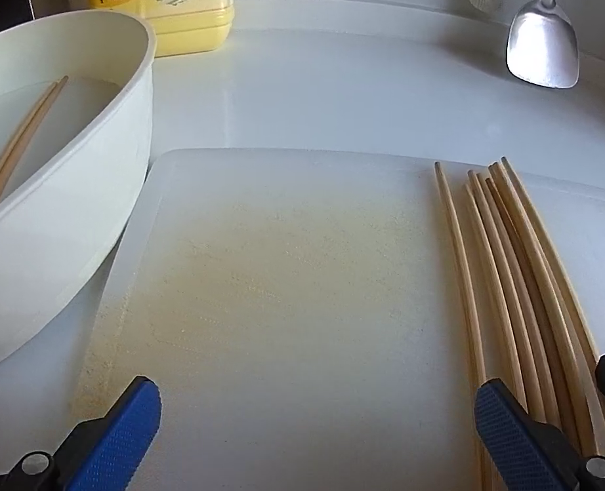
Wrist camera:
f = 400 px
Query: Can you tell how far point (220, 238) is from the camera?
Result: 18.4 cm.
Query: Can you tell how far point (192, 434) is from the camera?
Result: 12.6 cm.
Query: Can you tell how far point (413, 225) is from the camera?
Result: 19.5 cm.
